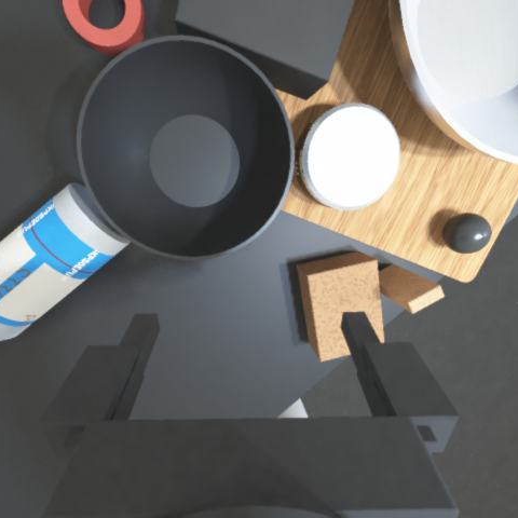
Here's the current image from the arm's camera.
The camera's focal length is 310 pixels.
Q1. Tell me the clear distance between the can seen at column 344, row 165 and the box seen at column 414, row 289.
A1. Roughly 8 cm.

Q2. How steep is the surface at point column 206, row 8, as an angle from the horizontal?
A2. Roughly 0 deg.

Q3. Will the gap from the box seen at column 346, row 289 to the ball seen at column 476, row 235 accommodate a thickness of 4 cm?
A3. Yes.

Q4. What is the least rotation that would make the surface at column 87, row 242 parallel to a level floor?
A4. Roughly 23 deg.

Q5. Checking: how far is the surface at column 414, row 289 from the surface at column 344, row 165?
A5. Roughly 12 cm.

